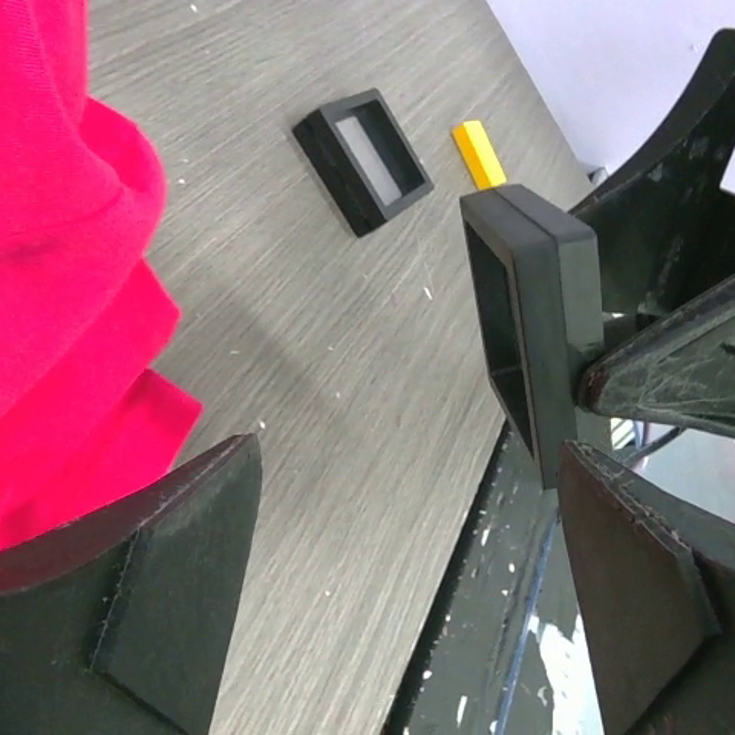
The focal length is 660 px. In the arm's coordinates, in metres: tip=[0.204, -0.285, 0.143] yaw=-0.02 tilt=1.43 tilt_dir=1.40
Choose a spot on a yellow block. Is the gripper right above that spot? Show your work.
Yellow block: pixel (469, 133)
Where the gripper would land: (133, 547)
Error right in the picture ≈ 0.178 m
Error up in the picture ≈ 0.329 m
Picture right, in the arm's axes = (cos(yaw), sin(yaw)) = (cos(-0.02), sin(-0.02)) = (1.000, -0.020)
Picture up, in the arm's axes = (-sin(yaw), cos(yaw)) = (0.020, 1.000)
Move = error right × picture right + error up × picture up = 0.178 × (1.000, -0.020) + 0.329 × (0.020, 1.000) = (0.185, 0.325) m
Target = tip + move = (0.204, -0.285) + (0.185, 0.325) = (0.389, 0.040) m
Length of the move = √(0.185² + 0.325²) = 0.374 m
Lined up (within 0.02 m)? 0.374 ≥ 0.02, so no
